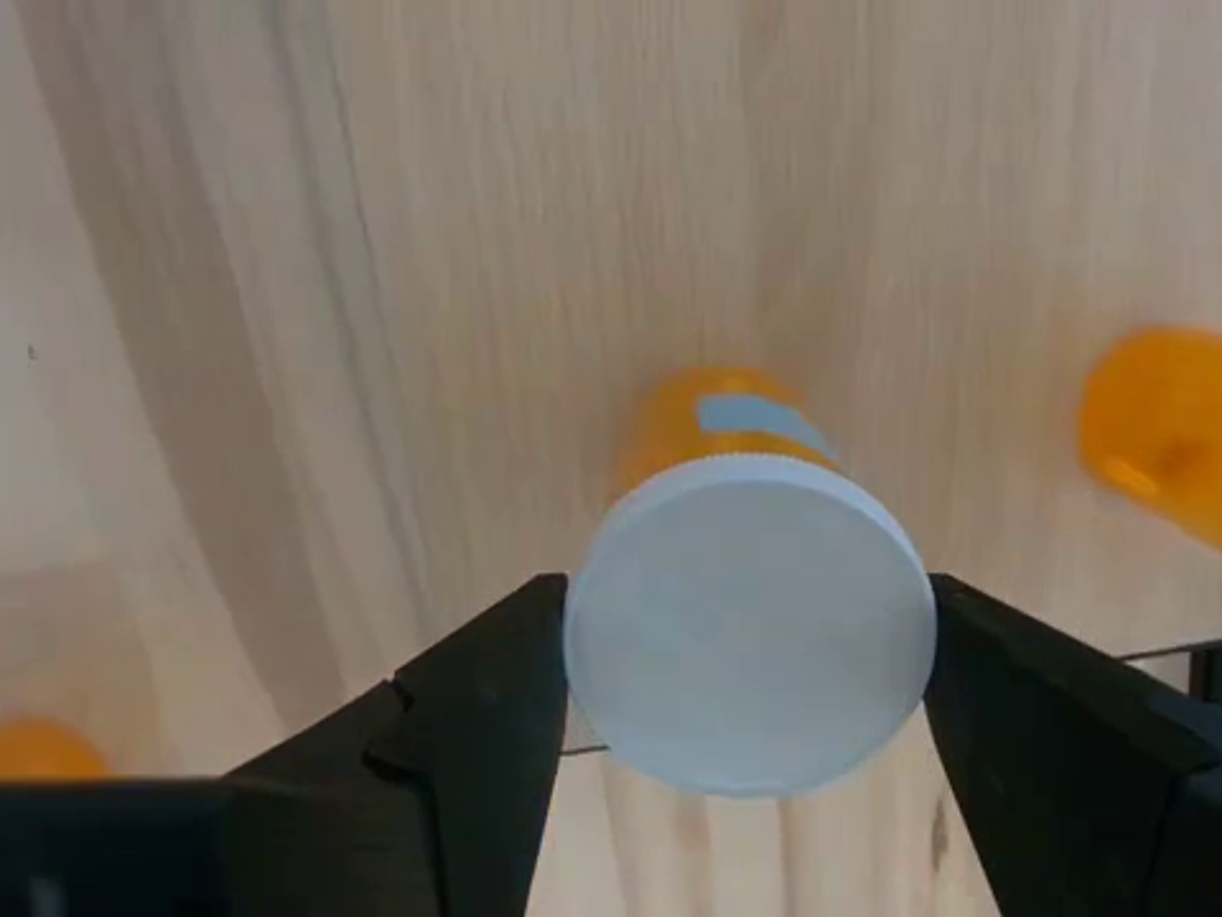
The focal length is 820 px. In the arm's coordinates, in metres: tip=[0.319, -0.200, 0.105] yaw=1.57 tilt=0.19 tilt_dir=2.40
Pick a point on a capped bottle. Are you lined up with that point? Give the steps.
Capped bottle: pixel (749, 612)
Spot straight below the gripper: (752, 603)
Offset right in the image ≈ -0.004 m
Offset up in the image ≈ 0.004 m
Image right, in the arm's axes = (cos(yaw), sin(yaw)) = (cos(1.57), sin(1.57)) = (0.001, 1.000)
Image up, in the arm's axes = (-sin(yaw), cos(yaw)) = (-1.000, 0.001)
Move = offset right × image right + offset up × image up = -0.004 × (0.001, 1.000) + 0.004 × (-1.000, 0.001) = (-0.004, -0.004) m
New position = tip + move = (0.319, -0.200) + (-0.004, -0.004) = (0.315, -0.204) m
Length of the move = √((-0.004)² + (-0.004)²) = 0.006 m
Lined up (within 0.02 m)? 0.006 < 0.02, so yes
